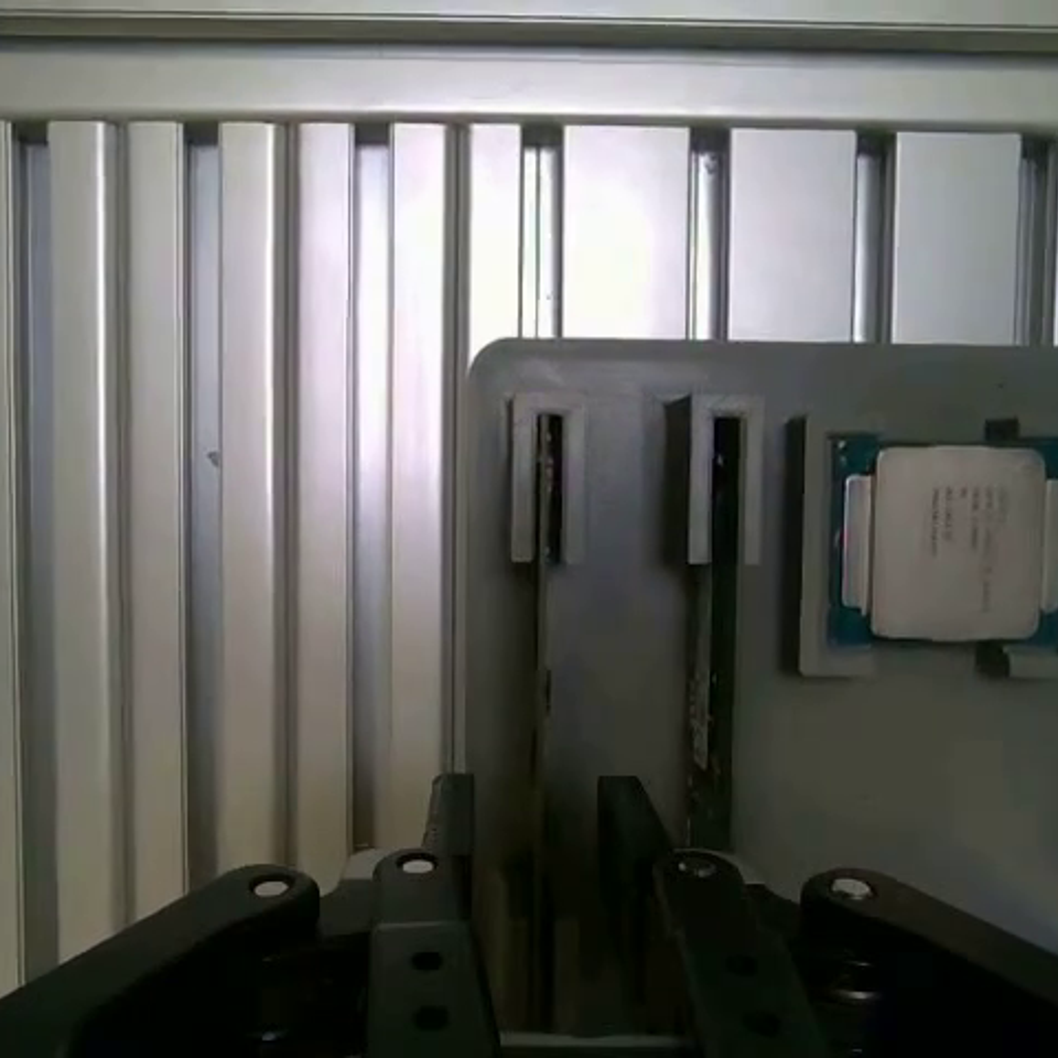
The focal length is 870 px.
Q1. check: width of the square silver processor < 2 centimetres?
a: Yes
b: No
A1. b: No

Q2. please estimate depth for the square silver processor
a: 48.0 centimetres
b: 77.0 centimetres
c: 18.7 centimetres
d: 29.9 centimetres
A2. c: 18.7 centimetres

